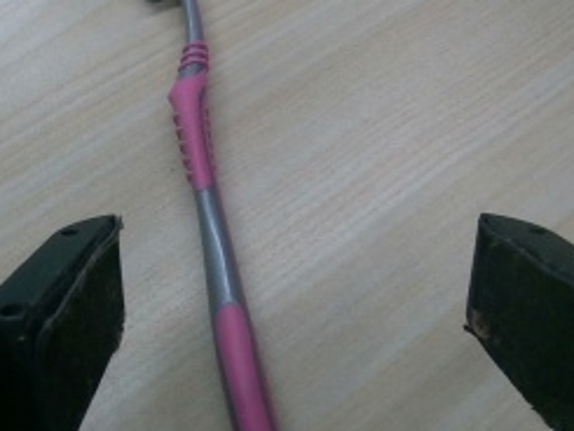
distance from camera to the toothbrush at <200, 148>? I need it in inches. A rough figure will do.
6
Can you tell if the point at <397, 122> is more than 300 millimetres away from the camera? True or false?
False
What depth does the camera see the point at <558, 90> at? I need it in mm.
159
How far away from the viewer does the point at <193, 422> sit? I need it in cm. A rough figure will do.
12
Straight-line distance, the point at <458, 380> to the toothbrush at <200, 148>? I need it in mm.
89
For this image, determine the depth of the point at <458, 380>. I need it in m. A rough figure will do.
0.13
